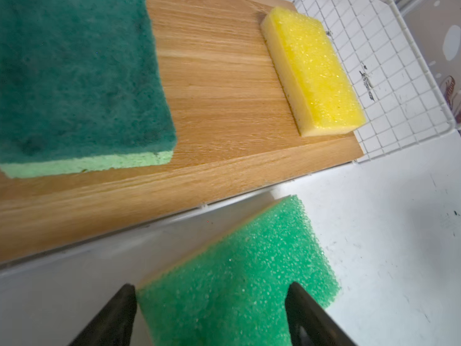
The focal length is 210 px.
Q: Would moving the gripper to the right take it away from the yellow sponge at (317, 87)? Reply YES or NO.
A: NO.
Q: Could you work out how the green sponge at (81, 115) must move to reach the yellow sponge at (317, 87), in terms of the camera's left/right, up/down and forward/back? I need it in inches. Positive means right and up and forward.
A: (5.7, 1.7, 3.5)
